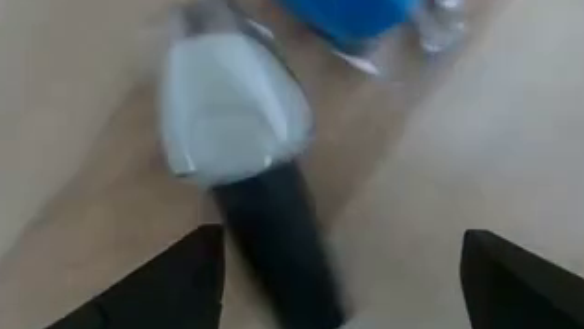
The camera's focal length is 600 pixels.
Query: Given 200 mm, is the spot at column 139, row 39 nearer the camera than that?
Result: yes
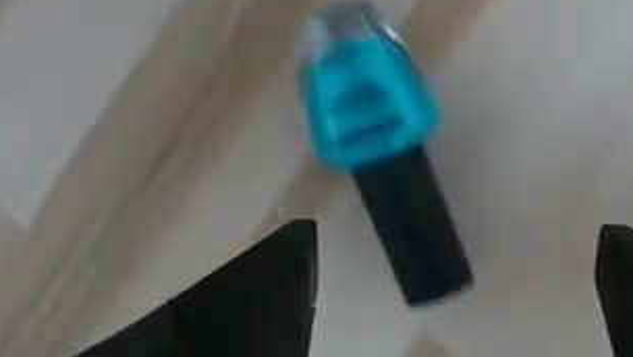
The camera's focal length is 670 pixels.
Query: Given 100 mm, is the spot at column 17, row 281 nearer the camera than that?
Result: no
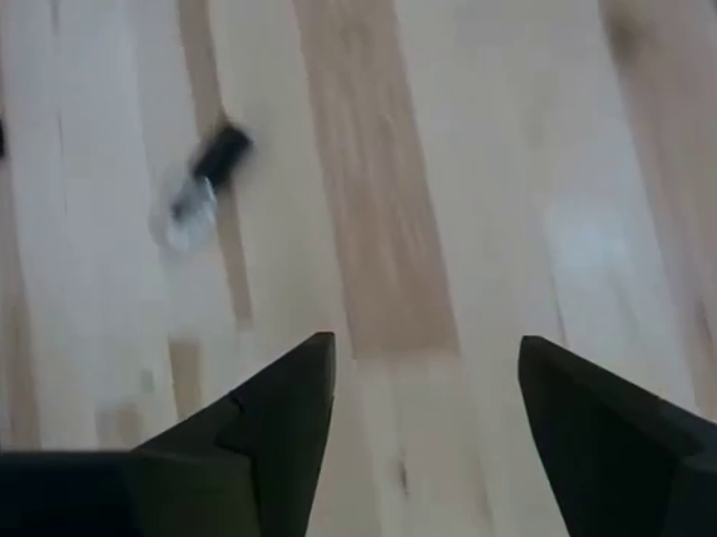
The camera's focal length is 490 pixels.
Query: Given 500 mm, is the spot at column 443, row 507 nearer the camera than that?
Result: yes
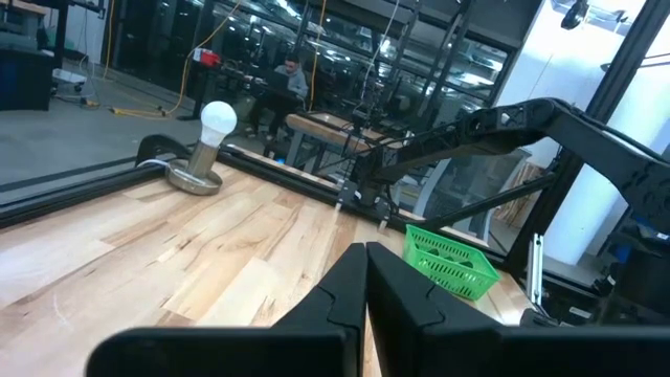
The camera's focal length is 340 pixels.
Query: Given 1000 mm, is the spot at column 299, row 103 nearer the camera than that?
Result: no
